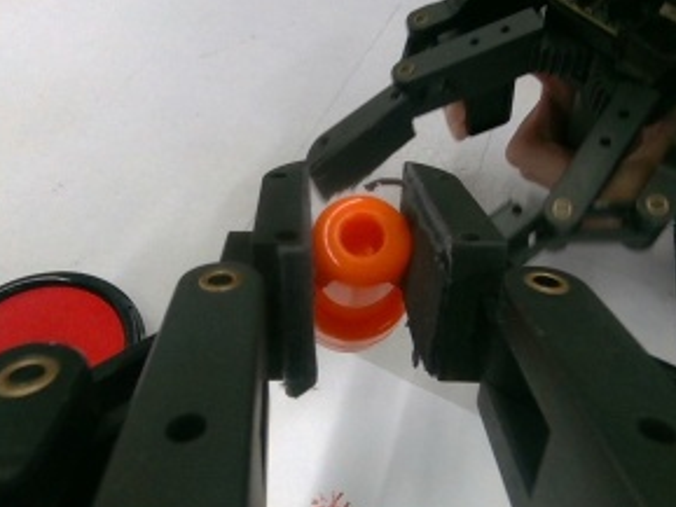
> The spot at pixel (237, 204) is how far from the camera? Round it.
About 9 in.
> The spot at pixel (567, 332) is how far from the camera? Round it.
About 3 in.
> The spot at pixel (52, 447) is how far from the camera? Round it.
About 2 in.
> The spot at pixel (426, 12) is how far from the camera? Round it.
About 7 in.
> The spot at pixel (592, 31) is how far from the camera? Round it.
About 6 in.
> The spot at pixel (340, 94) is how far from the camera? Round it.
About 12 in.
